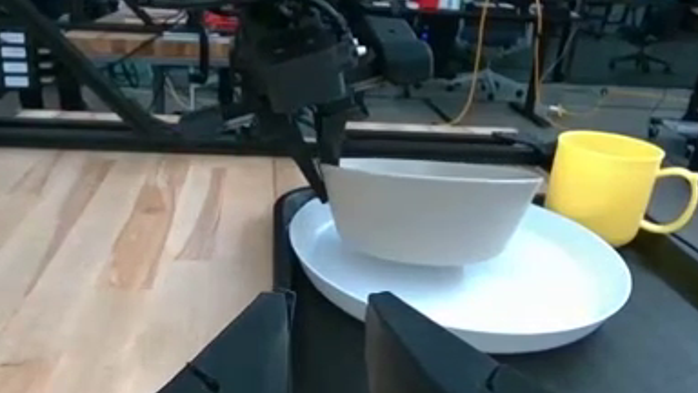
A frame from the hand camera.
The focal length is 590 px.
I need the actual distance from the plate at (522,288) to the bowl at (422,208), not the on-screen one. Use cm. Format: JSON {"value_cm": 12.8}
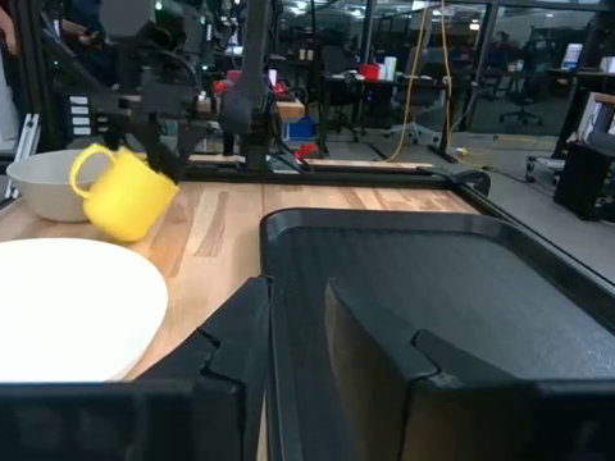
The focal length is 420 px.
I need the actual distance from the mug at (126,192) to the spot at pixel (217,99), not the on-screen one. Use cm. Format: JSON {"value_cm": 15.7}
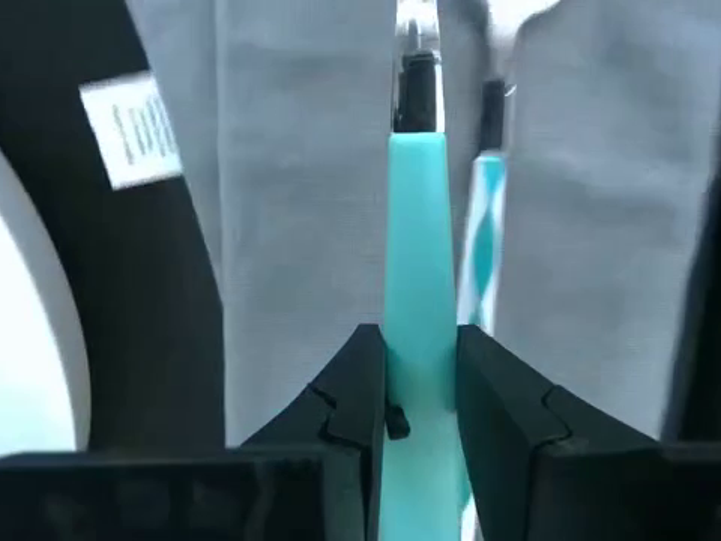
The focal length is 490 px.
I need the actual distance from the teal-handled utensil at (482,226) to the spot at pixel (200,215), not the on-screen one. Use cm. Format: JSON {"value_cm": 7.8}
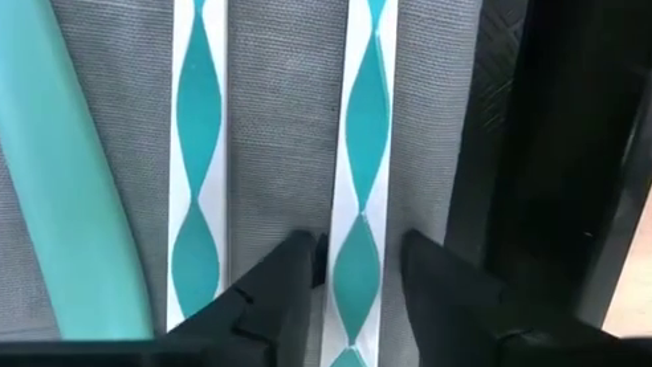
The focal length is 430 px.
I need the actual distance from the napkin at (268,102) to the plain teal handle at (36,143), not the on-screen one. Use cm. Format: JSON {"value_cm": 4.8}
